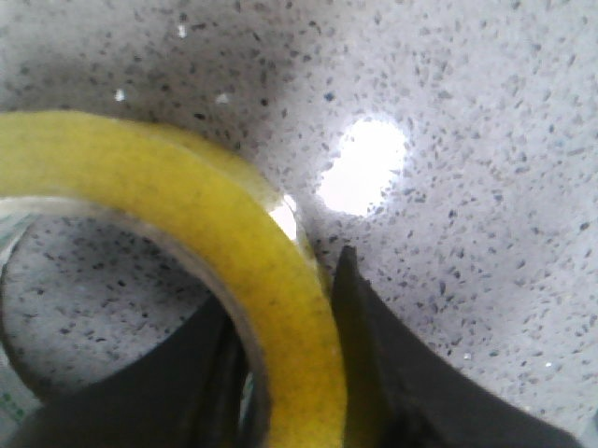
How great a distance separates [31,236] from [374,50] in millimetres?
110

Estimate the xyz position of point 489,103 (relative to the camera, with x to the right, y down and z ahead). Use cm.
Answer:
(5.3, -2.8, 12.9)

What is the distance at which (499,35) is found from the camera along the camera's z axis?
0.416ft

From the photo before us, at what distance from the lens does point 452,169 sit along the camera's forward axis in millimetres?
132

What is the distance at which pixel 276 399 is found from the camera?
90 millimetres

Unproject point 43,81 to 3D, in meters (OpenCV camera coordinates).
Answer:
(-0.069, -0.033, 0.125)

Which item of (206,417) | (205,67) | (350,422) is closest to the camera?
(206,417)

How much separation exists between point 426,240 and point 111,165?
9.0cm

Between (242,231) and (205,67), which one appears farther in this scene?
(205,67)

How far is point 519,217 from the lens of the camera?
5.30 inches

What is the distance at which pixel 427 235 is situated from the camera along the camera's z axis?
135 mm

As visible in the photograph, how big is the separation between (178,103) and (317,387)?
82 millimetres

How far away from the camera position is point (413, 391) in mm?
68

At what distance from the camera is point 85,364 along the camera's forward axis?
0.138 meters

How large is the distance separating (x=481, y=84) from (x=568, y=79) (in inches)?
0.96

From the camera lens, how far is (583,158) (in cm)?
13.3

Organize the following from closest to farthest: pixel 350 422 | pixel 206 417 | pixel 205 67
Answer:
1. pixel 206 417
2. pixel 350 422
3. pixel 205 67

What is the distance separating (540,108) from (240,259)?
9.8 centimetres

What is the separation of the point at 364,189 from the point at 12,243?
0.100 metres

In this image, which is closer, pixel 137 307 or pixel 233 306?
pixel 233 306

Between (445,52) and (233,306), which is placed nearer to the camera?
(233,306)

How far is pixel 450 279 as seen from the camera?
0.137 m

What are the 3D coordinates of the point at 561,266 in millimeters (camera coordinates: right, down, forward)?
(78, 19, 137)
